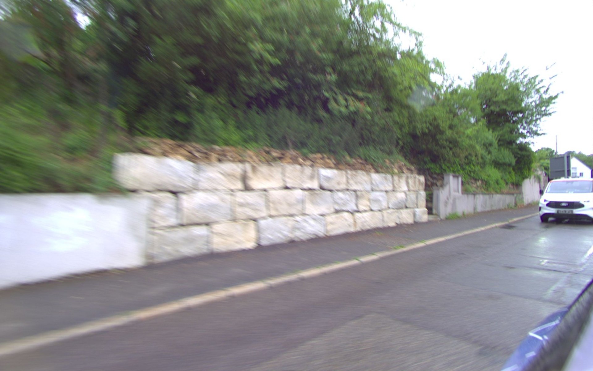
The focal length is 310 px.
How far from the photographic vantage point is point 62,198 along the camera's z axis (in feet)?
16.6

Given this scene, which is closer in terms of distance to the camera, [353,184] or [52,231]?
[52,231]

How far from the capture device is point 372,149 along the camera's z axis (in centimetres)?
1242

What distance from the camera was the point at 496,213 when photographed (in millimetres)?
16372

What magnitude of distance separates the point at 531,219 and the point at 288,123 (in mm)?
12950

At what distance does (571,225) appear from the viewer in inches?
475

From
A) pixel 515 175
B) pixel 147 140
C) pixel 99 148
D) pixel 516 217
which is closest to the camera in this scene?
pixel 99 148

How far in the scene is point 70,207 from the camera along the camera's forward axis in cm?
512

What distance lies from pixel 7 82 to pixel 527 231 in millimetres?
15944

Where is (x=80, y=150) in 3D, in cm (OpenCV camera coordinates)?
(-417, -60, 602)

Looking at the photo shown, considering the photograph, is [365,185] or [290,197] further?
[365,185]

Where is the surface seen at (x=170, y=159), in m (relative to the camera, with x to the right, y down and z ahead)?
(-2.54, -0.44, 6.34)

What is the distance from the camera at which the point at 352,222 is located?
10.0m

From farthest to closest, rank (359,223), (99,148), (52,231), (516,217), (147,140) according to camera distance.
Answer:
1. (516,217)
2. (359,223)
3. (147,140)
4. (99,148)
5. (52,231)

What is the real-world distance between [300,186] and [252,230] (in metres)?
2.06

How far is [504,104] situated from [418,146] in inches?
333

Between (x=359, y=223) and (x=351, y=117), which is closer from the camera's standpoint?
(x=359, y=223)

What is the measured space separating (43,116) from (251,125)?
4.96 meters

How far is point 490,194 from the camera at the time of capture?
1841cm

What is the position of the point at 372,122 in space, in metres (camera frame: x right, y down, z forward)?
(3.40, -2.42, 13.06)

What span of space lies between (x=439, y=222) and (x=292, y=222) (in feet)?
24.6

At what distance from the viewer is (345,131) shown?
11.5 meters

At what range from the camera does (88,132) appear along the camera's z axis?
6.70 metres
